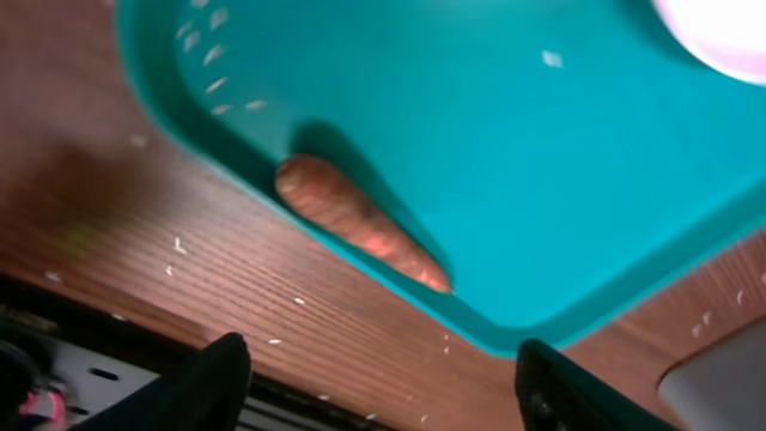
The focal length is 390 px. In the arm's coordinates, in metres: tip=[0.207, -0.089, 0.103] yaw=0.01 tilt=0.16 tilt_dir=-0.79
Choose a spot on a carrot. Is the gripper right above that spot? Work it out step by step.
Carrot: pixel (317, 190)
Going straight down, the gripper lands at: (357, 162)
Error right in the image ≈ -0.018 m
Error up in the image ≈ -0.002 m
Image right, in the arm's axes = (cos(yaw), sin(yaw)) = (cos(0.01), sin(0.01)) = (1.000, 0.010)
Image up, in the arm's axes = (-sin(yaw), cos(yaw)) = (-0.010, 1.000)
Move = error right · image right + error up · image up = -0.018 · (1.000, 0.010) + (-0.002) · (-0.010, 1.000) = (-0.018, -0.002) m
New position = tip + move = (0.207, -0.089) + (-0.018, -0.002) = (0.189, -0.091) m
Length of the move = √((-0.018)² + (-0.002)²) = 0.018 m
Lined up (within 0.02 m)? 0.018 < 0.02, so yes
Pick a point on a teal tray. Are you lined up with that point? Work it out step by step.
Teal tray: pixel (563, 162)
Going straight down, the gripper lands at: (357, 162)
Error right in the image ≈ 0.106 m
Error up in the image ≈ -0.004 m
Image right, in the arm's axes = (cos(yaw), sin(yaw)) = (cos(0.01), sin(0.01)) = (1.000, 0.010)
Image up, in the arm's axes = (-sin(yaw), cos(yaw)) = (-0.010, 1.000)
Move = error right · image right + error up · image up = 0.106 · (1.000, 0.010) + (-0.004) · (-0.010, 1.000) = (0.106, -0.003) m
New position = tip + move = (0.207, -0.089) + (0.106, -0.003) = (0.313, -0.092) m
Length of the move = √(0.106² + (-0.003)²) = 0.106 m
Lined up (within 0.02 m)? 0.106 ≥ 0.02, so no
